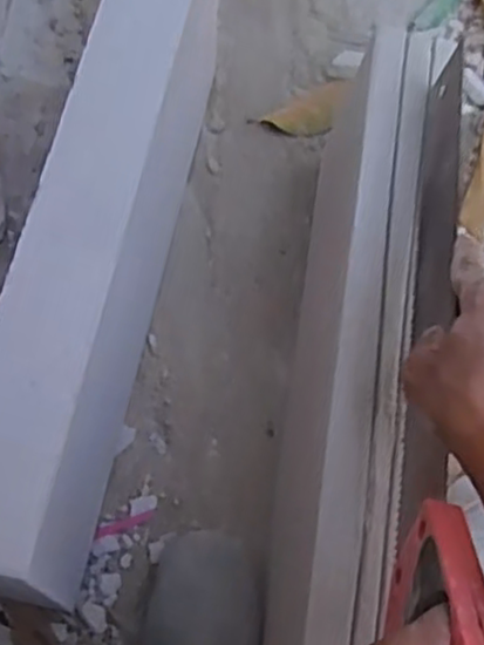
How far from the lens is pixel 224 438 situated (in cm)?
74.8

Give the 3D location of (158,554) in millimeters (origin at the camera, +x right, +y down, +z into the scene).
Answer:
(-73, 203, 692)

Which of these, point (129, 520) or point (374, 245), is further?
point (129, 520)

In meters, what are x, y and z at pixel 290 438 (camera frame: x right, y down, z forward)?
(0.044, 0.107, 0.740)

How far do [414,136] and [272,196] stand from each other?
225 millimetres

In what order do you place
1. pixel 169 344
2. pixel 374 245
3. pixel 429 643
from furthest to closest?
pixel 169 344
pixel 374 245
pixel 429 643

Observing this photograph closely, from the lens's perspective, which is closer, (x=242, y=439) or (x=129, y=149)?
(x=129, y=149)

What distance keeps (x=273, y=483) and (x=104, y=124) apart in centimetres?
34.2

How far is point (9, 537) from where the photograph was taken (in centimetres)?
49.0

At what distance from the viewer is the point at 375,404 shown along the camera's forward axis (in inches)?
22.28

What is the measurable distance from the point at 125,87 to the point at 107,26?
0.068 metres

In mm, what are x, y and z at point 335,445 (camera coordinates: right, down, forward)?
(64, 84, 550)

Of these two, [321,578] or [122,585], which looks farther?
[122,585]

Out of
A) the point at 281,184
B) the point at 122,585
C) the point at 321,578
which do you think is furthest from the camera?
the point at 281,184

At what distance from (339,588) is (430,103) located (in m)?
0.384

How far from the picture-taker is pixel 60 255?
57.7 cm

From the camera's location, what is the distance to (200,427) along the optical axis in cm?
75.0

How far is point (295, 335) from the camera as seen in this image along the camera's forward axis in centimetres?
78.3

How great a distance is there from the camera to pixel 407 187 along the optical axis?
2.080 ft

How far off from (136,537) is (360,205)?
34.2 centimetres

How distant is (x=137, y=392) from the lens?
29.44 inches

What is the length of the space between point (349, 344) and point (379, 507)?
11.7cm

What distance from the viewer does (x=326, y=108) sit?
881mm
